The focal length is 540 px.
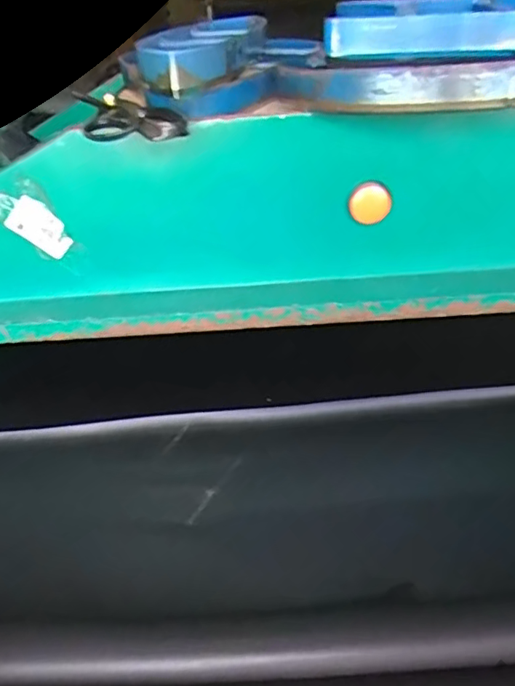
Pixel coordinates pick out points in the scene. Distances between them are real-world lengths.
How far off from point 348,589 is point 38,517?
1.065 feet

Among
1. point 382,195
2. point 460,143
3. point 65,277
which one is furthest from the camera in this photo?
point 460,143

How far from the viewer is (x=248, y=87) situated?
540mm

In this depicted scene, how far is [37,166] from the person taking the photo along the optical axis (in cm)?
51.9

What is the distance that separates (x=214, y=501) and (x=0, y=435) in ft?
0.79

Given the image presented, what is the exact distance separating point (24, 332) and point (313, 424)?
32.0cm

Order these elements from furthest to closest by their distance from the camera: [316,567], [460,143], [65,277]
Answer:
[460,143] → [65,277] → [316,567]

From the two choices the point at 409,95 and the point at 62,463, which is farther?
the point at 62,463

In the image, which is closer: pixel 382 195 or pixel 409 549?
pixel 409 549

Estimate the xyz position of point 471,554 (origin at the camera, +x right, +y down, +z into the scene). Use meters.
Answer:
(0.161, 0.159, 0.408)

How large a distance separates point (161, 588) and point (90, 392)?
10.39 inches

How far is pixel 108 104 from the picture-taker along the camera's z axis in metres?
0.55

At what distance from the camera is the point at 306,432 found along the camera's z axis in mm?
547

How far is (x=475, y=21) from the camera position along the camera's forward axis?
45.6cm

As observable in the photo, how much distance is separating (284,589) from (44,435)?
0.984 ft

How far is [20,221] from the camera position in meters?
0.54

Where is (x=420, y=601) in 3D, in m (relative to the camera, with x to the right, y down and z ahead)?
(0.117, 0.186, 0.389)

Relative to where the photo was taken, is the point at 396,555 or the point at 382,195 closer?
the point at 396,555

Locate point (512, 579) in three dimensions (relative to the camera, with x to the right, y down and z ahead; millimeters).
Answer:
(181, 168, 385)

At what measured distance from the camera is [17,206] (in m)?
0.54

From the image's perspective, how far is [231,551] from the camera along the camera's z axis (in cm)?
43.9

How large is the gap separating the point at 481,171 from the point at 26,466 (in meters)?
0.78

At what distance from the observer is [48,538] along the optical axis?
0.55m
